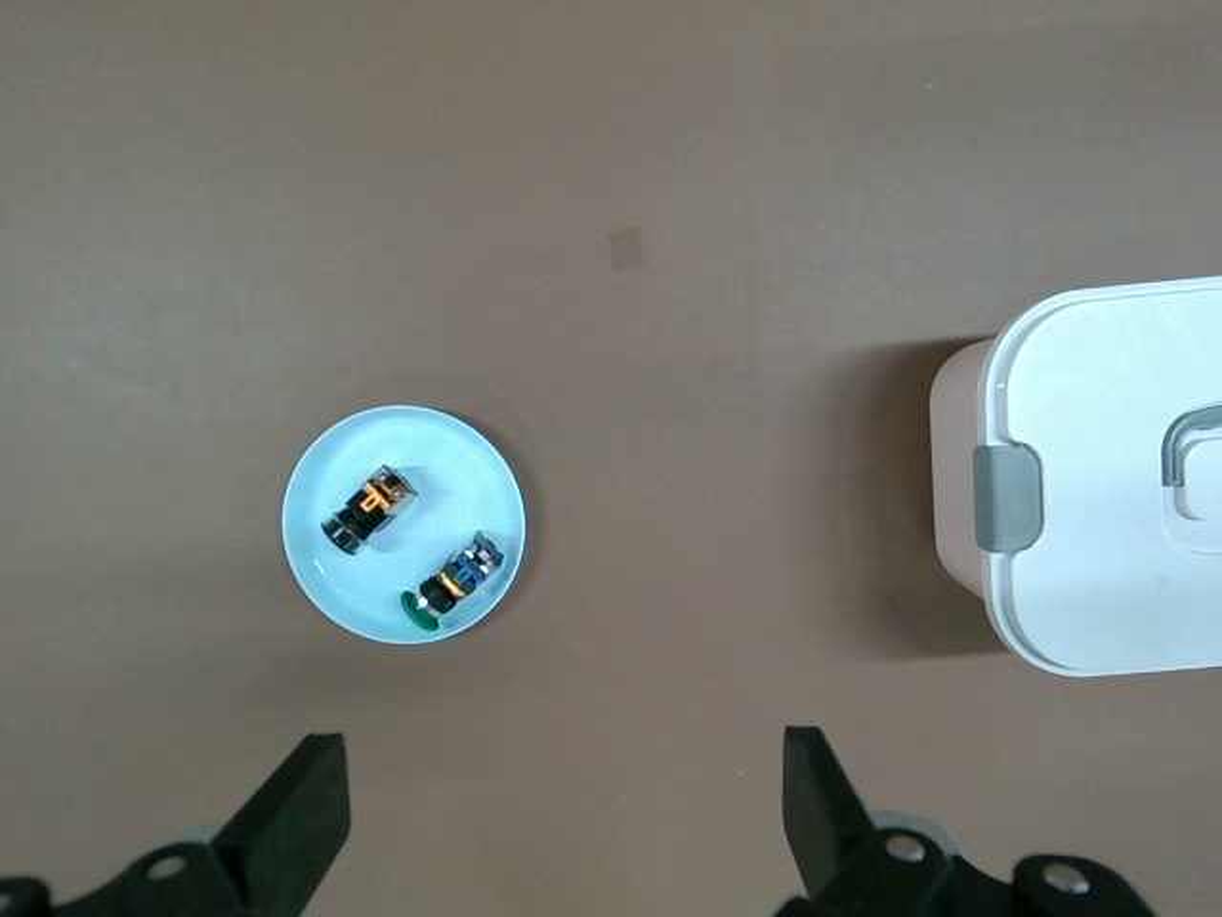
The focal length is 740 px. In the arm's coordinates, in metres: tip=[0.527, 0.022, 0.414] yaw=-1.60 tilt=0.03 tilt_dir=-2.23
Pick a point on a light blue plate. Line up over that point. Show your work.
Light blue plate: pixel (464, 482)
Going straight down, the gripper lands at: (593, 490)
Gap right in the picture ≈ -0.100 m
Gap up in the picture ≈ 0.009 m
Picture right, in the arm's axes = (cos(yaw), sin(yaw)) = (cos(-1.60), sin(-1.60)) = (-0.029, -1.000)
Picture up, in the arm's axes = (-sin(yaw), cos(yaw)) = (1.000, -0.029)
Move = gap right * picture right + gap up * picture up = -0.100 * (-0.029, -1.000) + 0.009 * (1.000, -0.029) = (0.012, 0.100) m
New position = tip + move = (0.527, 0.022) + (0.012, 0.100) = (0.539, 0.122) m
Length of the move = sqrt(0.012^2 + 0.100^2) = 0.101 m
Already lined up (within 0.02 m)? 0.101 >= 0.02, so no
